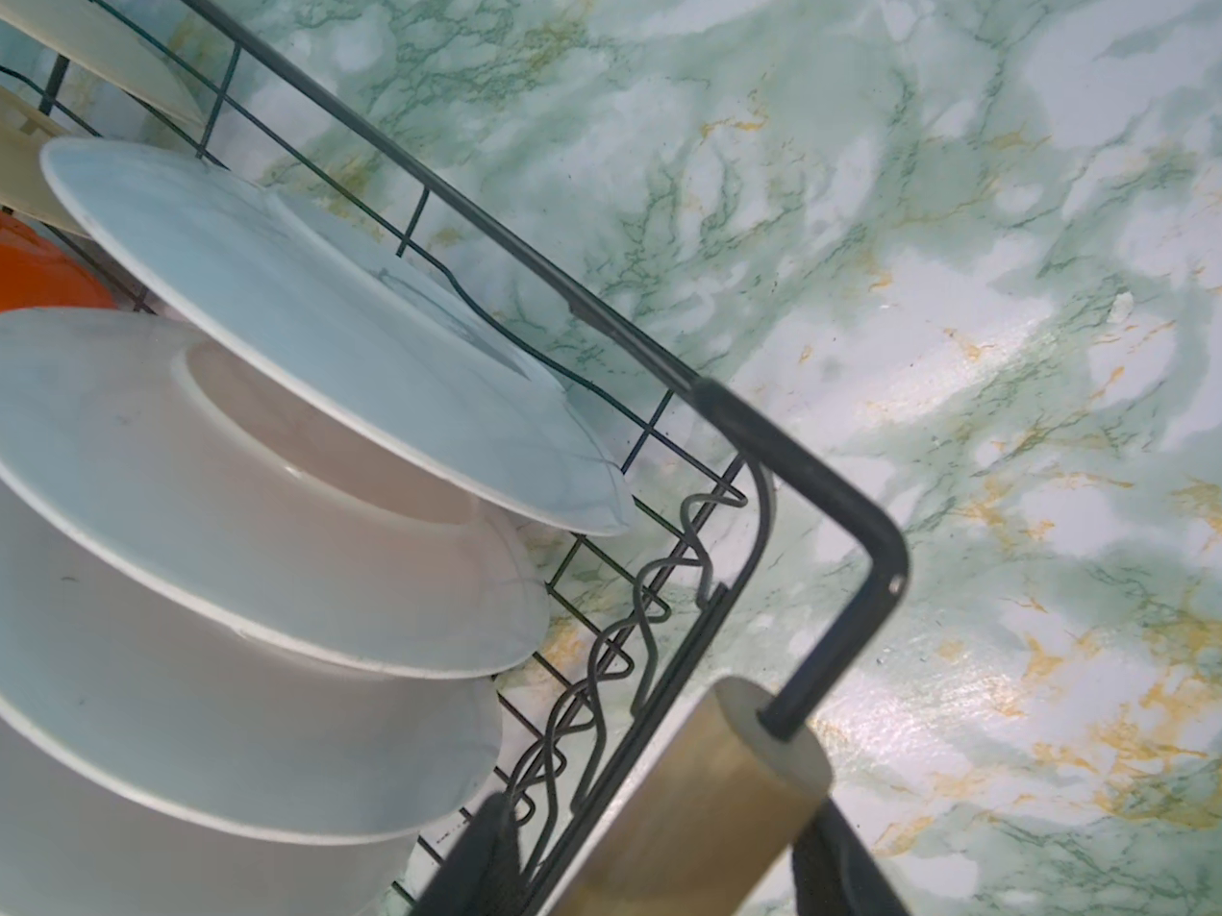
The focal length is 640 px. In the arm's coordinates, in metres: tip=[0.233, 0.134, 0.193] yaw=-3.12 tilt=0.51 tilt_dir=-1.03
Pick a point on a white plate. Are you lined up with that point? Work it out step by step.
White plate: pixel (86, 460)
Spot straight below the gripper: (646, 827)
Offset right in the picture: about -0.134 m
Offset up in the picture: about 0.050 m
Picture right, in the arm's axes = (cos(yaw), sin(yaw)) = (cos(-3.12), sin(-3.12)) = (-1.000, -0.022)
Picture up, in the arm's axes = (-sin(yaw), cos(yaw)) = (0.022, -1.000)
Move = offset right * picture right + offset up * picture up = -0.134 * (-1.000, -0.022) + 0.050 * (0.022, -1.000) = (0.135, -0.047) m
Target = tip + move = (0.233, 0.134) + (0.135, -0.047) = (0.368, 0.087) m
Length of the move = sqrt(0.135^2 + (-0.047)^2) = 0.143 m
Lined up (within 0.02 m)? 0.143 >= 0.02, so no
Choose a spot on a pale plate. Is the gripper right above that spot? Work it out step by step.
Pale plate: pixel (112, 880)
Spot straight below the gripper: (646, 827)
Offset right in the picture: about -0.133 m
Offset up in the picture: about -0.040 m
Picture right, in the arm's axes = (cos(yaw), sin(yaw)) = (cos(-3.12), sin(-3.12)) = (-1.000, -0.022)
Picture up, in the arm's axes = (-sin(yaw), cos(yaw)) = (0.022, -1.000)
Move = offset right * picture right + offset up * picture up = -0.133 * (-1.000, -0.022) + (-0.040) * (0.022, -1.000) = (0.132, 0.043) m
Target = tip + move = (0.233, 0.134) + (0.132, 0.043) = (0.365, 0.177) m
Length of the move = sqrt(0.132^2 + 0.043^2) = 0.139 m
Lined up (within 0.02 m)? 0.139 >= 0.02, so no
